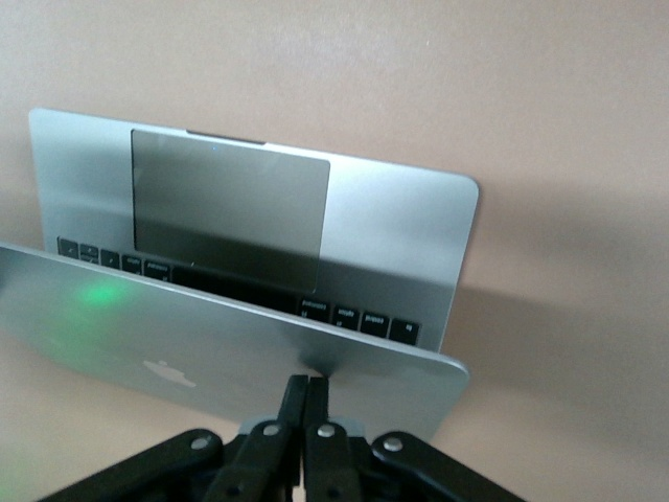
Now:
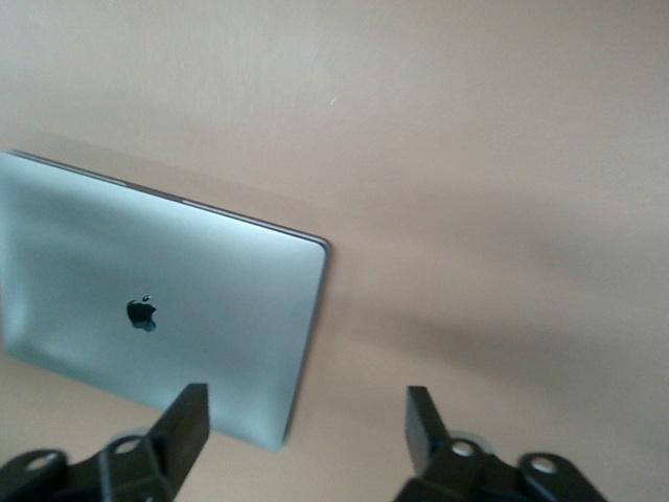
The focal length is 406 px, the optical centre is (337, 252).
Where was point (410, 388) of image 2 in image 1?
on the gripper
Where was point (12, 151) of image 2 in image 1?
[45, 109]
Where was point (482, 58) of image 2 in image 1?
out of view
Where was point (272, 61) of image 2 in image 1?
out of view
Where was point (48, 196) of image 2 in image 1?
[92, 161]
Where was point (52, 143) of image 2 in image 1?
[92, 92]
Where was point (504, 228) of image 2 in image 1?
out of view
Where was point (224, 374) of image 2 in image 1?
hidden
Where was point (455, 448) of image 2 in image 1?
on the gripper
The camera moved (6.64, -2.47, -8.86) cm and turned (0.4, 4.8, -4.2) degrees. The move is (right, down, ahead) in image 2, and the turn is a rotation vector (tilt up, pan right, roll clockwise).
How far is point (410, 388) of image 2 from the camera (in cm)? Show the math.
Match in image 1: it moves with the camera, so can't triangulate
Depth ≈ 14.7 cm
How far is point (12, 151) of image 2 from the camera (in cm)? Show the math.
Match in image 1: (45, 109)
Lens distortion: small
Corrected for the turn = (45, 109) rotated by (-0.4, -4.8, 4.2) degrees = (3, 79)
Parallax in y = 79 - 151 = -72 px
Pixels from centre = 79 - 252 = -173 px
Depth = (focal length × move down - pixels from centre × move ahead) / parallax = (406 × (-2.47) - (-173) × (-8.86)) / (-72) = (-1002.82 - 1532.78) / (-72) = -2535.6 / (-72) = 35.2 cm
